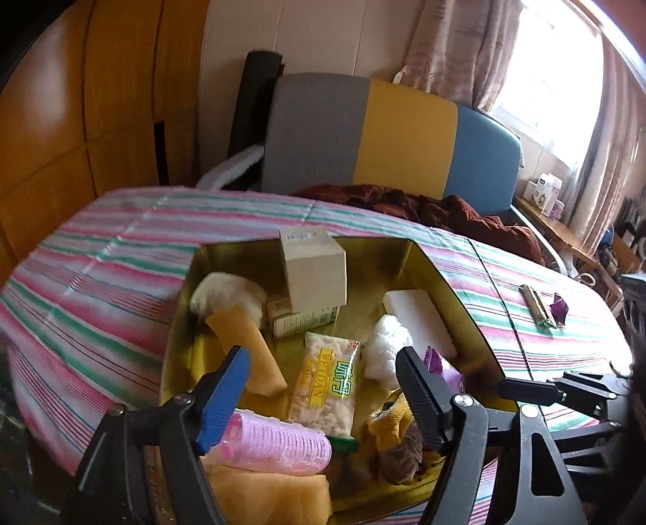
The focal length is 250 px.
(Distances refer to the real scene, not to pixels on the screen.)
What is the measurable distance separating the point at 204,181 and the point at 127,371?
562 millimetres

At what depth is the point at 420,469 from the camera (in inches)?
4.76

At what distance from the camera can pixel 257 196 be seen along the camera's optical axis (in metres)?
0.487

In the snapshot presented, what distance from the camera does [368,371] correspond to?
0.646 feet

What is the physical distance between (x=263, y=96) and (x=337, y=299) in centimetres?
105.3

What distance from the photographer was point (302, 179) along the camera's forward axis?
945 millimetres

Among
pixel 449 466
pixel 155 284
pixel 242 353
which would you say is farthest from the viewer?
pixel 155 284

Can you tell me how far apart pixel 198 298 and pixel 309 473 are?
0.610 ft

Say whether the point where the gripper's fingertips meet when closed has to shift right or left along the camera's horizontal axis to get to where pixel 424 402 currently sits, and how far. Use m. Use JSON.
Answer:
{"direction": "right", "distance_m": 0.038}

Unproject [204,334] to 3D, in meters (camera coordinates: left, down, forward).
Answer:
(0.120, 0.054, 0.231)

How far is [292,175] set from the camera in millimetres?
941

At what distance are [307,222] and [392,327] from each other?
0.859ft

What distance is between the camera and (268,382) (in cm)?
17.4

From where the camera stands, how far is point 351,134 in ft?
2.721

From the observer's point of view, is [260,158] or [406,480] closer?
[406,480]

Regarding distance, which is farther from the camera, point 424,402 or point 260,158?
point 260,158

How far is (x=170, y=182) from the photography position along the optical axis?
0.994 meters

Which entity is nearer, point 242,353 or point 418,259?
point 242,353

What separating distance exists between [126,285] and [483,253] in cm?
64.2

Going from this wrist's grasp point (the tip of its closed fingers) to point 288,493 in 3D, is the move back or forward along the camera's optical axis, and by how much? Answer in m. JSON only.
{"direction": "back", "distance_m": 0.035}

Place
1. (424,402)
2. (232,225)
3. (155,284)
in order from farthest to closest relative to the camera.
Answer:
(232,225)
(155,284)
(424,402)

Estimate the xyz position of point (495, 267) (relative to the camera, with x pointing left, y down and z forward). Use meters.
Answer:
(-0.353, -0.030, 0.411)

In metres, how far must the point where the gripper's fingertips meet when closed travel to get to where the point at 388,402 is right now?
0.081

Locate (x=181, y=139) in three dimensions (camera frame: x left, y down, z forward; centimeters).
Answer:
(70.4, -71.5, 94.5)

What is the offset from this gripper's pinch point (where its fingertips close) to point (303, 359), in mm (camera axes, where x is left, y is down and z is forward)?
(15, 32, 78)

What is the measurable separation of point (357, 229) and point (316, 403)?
0.318 metres

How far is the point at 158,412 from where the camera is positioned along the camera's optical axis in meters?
0.065
